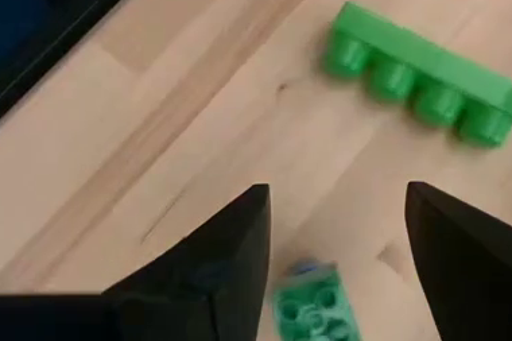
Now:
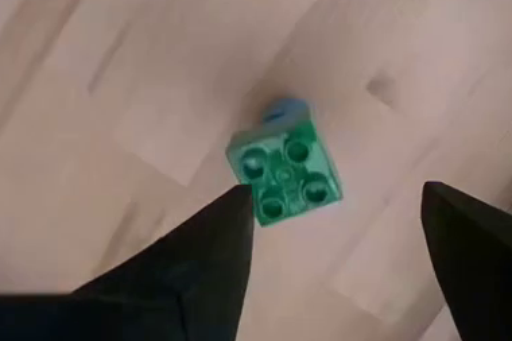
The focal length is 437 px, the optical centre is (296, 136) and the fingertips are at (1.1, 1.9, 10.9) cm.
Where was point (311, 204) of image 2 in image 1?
out of view
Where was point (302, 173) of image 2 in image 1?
[329, 318]
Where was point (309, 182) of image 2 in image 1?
[334, 328]
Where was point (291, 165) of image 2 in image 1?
[320, 311]
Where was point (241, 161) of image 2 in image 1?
[280, 302]
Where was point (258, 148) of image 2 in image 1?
[294, 294]
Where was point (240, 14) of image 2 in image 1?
[278, 187]
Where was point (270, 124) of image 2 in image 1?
[302, 276]
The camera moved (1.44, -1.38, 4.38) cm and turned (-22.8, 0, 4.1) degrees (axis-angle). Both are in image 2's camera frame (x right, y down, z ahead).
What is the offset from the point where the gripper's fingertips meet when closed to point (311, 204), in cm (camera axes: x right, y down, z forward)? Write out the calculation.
Same point in image 1: out of view, so can't triangulate
Depth by eye: about 15.0 cm
Right of the camera = (x - centre x) * depth / focal length = (311 - 296) * 15.0 / 437 = 0.5 cm
Down from the camera = (y - centre y) * depth / focal length = (204 - 136) * 15.0 / 437 = 2.3 cm
Offset = (right, down, depth) - fingertips = (0.5, 2.3, 15.0) - (1.1, 1.9, 10.9) = (-0.6, 0.4, 4.1) cm
Would closing now pinch that exact spot? no
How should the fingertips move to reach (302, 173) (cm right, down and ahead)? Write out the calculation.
Same point in image 1: (329, 318)
Lens distortion: small
With the camera's turn undone = (329, 318) rotated by (22.8, 0, -4.1) degrees = (332, 132)
Disparity in y = 132 - 173 = -41 px
Pixels from centre = 132 - 136 = -4 px
Depth = (focal length * move down - pixels from centre * move ahead) / disparity = (437 * (-1.38) - (-4) * 4.38) / (-41) = (-603.06 - (-17.52)) / (-41) = -585.54 / (-41) = 14.3 cm
Right of the camera = (x - centre x) * depth / focal length = (302 - 296) * 14.3 / 437 = 0.2 cm
Down from the camera = (y - centre y) * depth / focal length = (173 - 136) * 14.3 / 437 = 1.2 cm
Offset = (right, down, depth) - fingertips = (0.2, 1.2, 14.3) - (1.1, 1.9, 10.9) = (-0.9, -0.7, 3.4) cm
Would closing now pinch that exact spot? no
